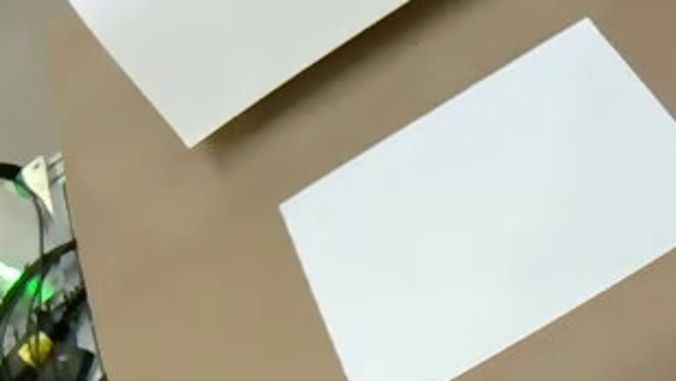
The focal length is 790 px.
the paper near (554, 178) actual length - 29.4 cm
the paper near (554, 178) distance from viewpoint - 56.5 cm
